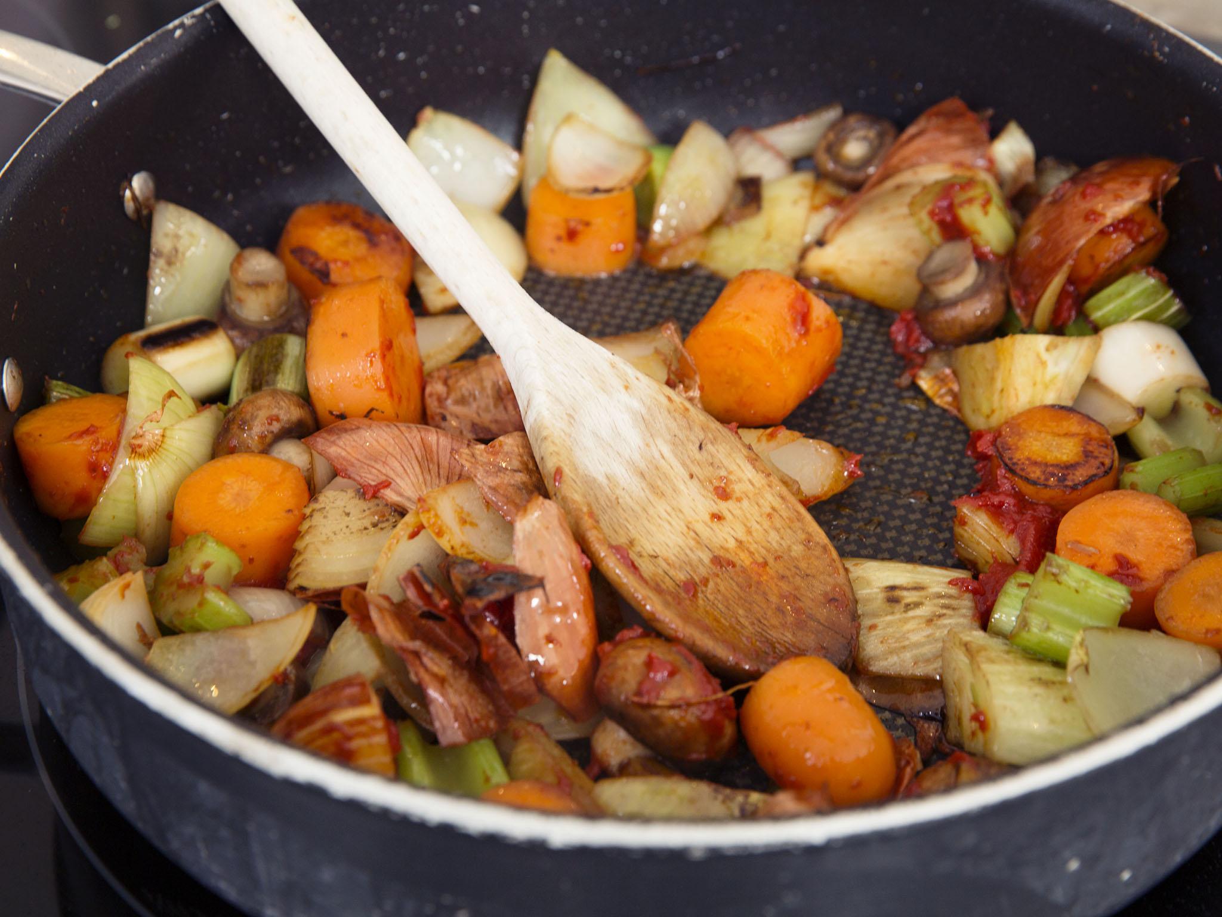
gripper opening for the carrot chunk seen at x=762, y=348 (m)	0.037
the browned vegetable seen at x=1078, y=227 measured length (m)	0.057
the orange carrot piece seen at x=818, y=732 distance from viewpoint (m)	0.350
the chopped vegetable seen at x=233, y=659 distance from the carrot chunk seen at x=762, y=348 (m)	0.170
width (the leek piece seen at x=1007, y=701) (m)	0.025
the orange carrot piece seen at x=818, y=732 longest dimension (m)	0.037
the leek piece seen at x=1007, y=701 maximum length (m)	0.036
